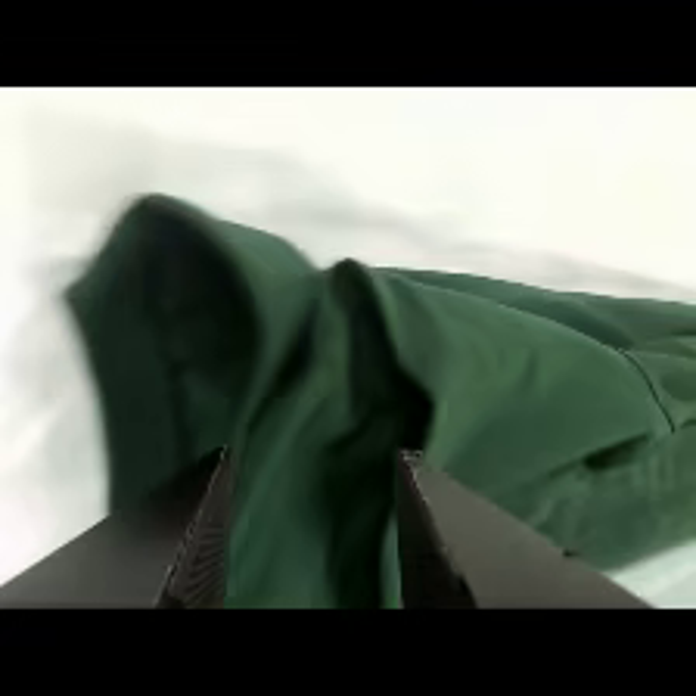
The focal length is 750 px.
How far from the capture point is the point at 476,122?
30.8 centimetres

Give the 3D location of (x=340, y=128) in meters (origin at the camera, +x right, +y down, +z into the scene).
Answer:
(0.006, -0.083, 0.266)

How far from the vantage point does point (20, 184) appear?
202mm

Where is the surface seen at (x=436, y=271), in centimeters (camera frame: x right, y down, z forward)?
(4.4, -3.5, 29.7)

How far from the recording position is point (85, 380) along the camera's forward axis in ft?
0.72

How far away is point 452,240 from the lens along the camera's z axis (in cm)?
31.0

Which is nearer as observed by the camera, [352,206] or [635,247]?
[352,206]

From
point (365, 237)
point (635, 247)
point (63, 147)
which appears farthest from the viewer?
point (635, 247)

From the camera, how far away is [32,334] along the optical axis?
0.21 metres

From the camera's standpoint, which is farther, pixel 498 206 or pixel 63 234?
pixel 498 206

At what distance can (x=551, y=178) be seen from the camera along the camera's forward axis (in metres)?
0.34

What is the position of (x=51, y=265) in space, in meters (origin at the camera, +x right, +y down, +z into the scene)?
(-0.077, -0.027, 0.211)

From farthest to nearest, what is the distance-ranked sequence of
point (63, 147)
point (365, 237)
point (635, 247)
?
point (635, 247) > point (365, 237) > point (63, 147)

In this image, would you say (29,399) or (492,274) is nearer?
(29,399)

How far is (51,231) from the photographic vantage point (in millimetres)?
209

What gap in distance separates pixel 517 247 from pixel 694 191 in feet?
0.52

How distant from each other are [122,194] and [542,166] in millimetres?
200

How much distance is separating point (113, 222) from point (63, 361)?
0.141ft

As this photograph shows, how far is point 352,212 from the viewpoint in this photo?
0.28 m

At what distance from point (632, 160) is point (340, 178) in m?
0.19

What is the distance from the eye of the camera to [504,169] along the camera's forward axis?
1.058 ft

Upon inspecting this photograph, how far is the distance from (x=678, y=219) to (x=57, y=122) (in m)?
0.35
